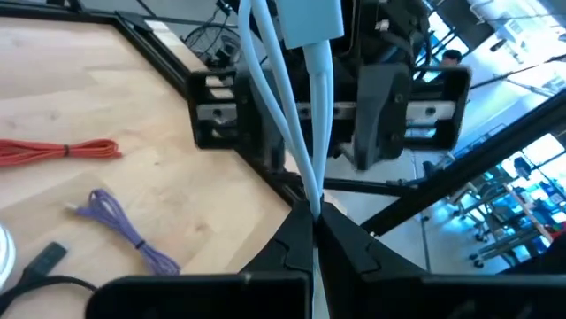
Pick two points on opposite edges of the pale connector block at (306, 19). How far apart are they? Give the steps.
Real span ≈ 1.7 cm
Edge pixels: (280, 25), (341, 13)
Span in pixels = √((341 − 280)² + (25 − 13)²) = 62 px
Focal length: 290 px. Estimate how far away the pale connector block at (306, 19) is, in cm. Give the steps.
Depth = focal length × real span / span in pixels = 290 × 1.7 / 62 = 8.0 cm
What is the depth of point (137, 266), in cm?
36.2
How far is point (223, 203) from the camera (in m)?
0.529
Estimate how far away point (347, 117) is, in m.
0.193
